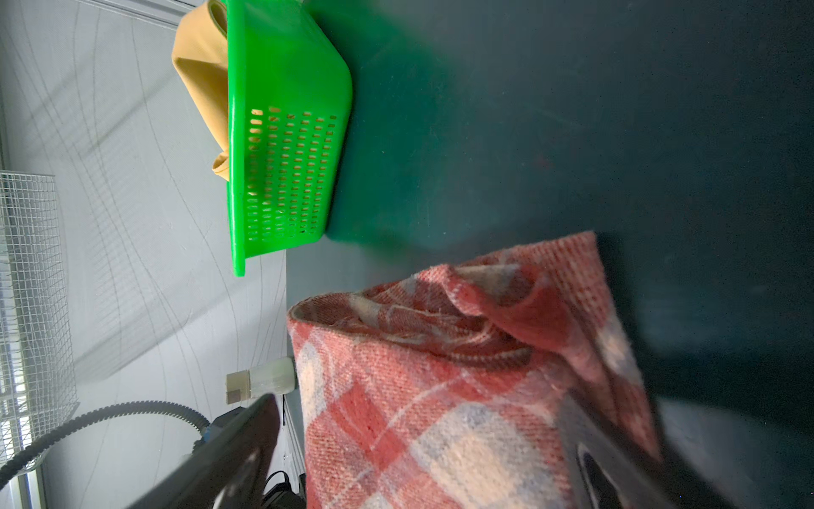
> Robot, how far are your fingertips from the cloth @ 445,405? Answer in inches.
1.4 in
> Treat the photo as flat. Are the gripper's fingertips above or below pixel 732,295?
below
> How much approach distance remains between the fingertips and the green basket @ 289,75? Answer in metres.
0.193 m
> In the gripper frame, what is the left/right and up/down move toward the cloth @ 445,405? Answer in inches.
right: 0.5 in; down: 1.0 in
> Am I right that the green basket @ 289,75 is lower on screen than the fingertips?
no
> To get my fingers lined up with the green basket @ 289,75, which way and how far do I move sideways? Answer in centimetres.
left: 9.5 cm
